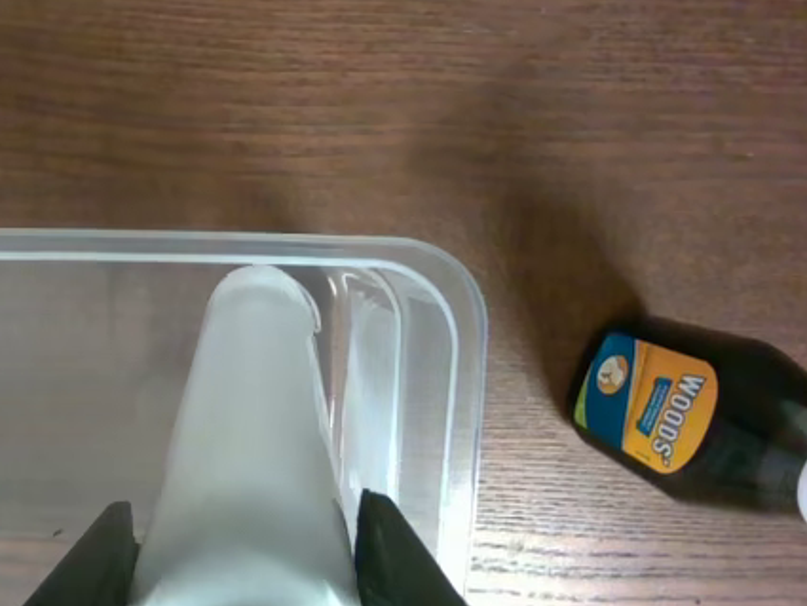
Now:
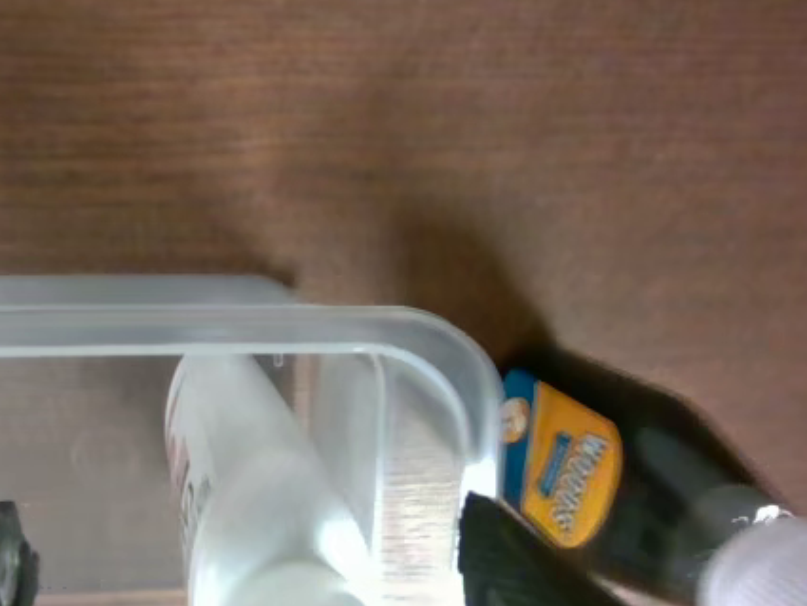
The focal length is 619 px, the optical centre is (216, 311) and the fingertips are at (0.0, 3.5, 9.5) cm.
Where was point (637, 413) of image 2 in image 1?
[731, 355]
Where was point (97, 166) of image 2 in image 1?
[261, 139]
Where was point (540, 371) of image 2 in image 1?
[638, 333]
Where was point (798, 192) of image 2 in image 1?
out of view
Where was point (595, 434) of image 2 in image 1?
[692, 374]
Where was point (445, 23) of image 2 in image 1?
[561, 33]
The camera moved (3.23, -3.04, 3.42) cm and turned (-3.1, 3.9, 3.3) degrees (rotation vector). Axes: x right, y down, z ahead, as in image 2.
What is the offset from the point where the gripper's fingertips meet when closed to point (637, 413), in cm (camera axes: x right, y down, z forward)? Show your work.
Same point in image 1: (731, 355)
Lens distortion: small
Without the rotation = (731, 355) rotated by (3.1, -3.9, -3.3) degrees = (664, 293)
Parallax in y = 293 - 413 = -120 px
Pixels from centre = 293 - 311 = -18 px
Depth = (focal length * move down - pixels from centre * move ahead) / parallax = (619 * (-3.04) - (-18) * 3.42) / (-120) = (-1881.76 - (-61.56)) / (-120) = -1820.2 / (-120) = 15.2 cm
Right of the camera ~ 10.5 cm
Down from the camera ~ 2.5 cm
Offset = (right, down, depth) - fingertips = (10.5, 2.5, 15.2) - (0.0, 3.5, 9.5) = (10.5, -1.0, 5.7) cm
Would closing now pinch that exact spot? no
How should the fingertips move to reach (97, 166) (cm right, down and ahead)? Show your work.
Same point in image 1: (261, 139)
Lens distortion: small
Without the rotation = (261, 139) rotated by (3.1, -3.9, -3.3) degrees = (208, 102)
Parallax in x = 208 - 97 = 111 px
Pixels from centre = 208 - 216 = -8 px
Depth = (focal length * move right - pixels from centre * move ahead) / parallax = (619 * 3.23 - (-8) * 3.42) / 111 = (1999.37 - (-27.36)) / 111 = 2026.73 / 111 = 18.3 cm
Right of the camera = (x - centre x) * depth / focal length = (97 - 216) * 18.3 / 619 = -3.5 cm
Down from the camera = (y - centre y) * depth / focal length = (166 - 311) * 18.3 / 619 = -4.3 cm
Offset = (right, down, depth) - fingertips = (-3.5, -4.3, 18.3) - (0.0, 3.5, 9.5) = (-3.5, -7.8, 8.8) cm
Would closing now pinch that exact spot? no
